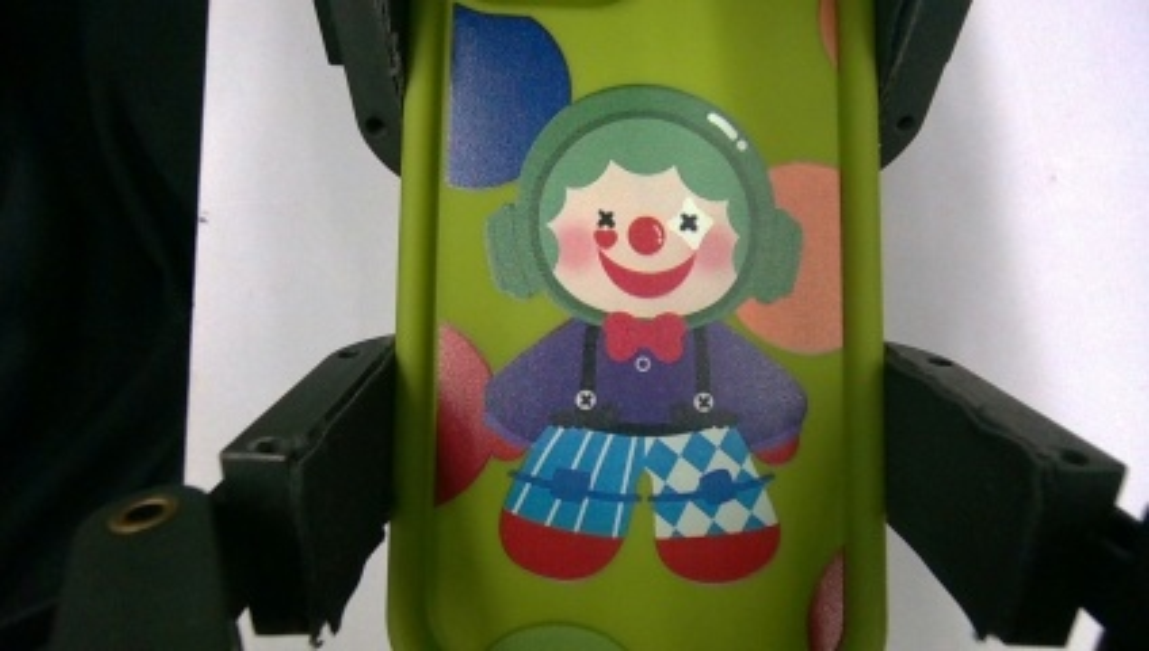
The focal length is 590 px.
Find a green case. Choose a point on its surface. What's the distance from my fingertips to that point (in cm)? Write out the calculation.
Where the fingertips would meet: at (621, 360), depth ≈ 11.2 cm
Green case: at (640, 332), depth ≈ 7.8 cm
Forward = object depth - fingertip depth = 7.8 - 11.2 = -3.4 cm
Right of the fingertips ≈ 0.0 cm
Down from the fingertips ≈ -0.6 cm
Total distance = √(forward² + right² + down²) = √((-3.4)² + 0.0² + (-0.6)²) = 3.5 cm
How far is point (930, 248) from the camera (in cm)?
17.4
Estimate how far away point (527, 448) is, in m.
0.077
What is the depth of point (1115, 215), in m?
0.178
